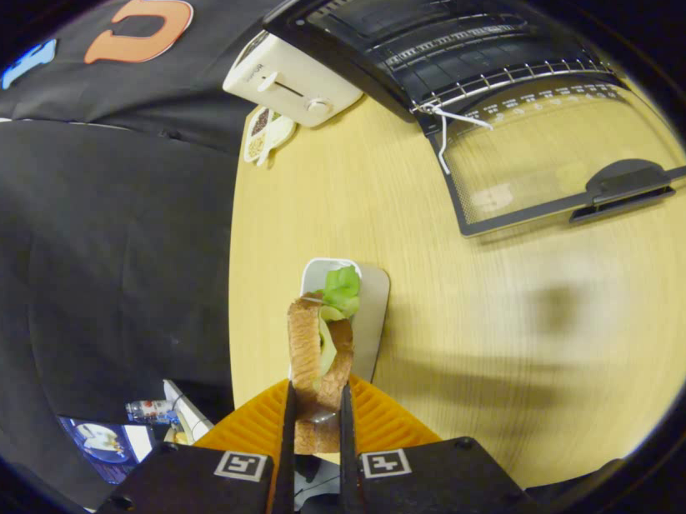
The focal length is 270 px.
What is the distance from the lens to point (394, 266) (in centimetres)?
24.7

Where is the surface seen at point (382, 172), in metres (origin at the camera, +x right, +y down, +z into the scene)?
(0.045, -0.108, 0.282)

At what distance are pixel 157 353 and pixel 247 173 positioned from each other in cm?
79.8

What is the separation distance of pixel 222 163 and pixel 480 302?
0.864 meters

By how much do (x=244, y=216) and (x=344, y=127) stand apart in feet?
0.897

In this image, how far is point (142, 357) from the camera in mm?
697

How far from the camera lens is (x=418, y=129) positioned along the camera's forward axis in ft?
0.840

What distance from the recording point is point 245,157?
18.93 inches

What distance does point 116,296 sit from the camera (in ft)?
2.097

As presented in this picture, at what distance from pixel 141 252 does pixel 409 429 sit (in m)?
0.903

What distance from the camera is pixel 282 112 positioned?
0.322 m

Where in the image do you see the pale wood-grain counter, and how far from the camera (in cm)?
(527, 321), 15.6 cm

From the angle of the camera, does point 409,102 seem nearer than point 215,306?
Yes

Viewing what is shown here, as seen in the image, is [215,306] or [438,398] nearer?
[438,398]

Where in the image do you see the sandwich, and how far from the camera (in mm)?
[318,354], 123 mm

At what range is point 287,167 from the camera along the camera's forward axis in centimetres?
41.0

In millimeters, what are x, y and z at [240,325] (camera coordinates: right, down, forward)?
(-170, 130, 412)

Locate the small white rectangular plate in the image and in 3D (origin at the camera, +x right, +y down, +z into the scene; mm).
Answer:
[370, 321], at (23, 60, 214)

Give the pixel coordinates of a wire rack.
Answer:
(485, 79)

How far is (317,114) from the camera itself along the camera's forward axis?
32.6 cm

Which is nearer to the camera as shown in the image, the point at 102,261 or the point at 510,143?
the point at 510,143
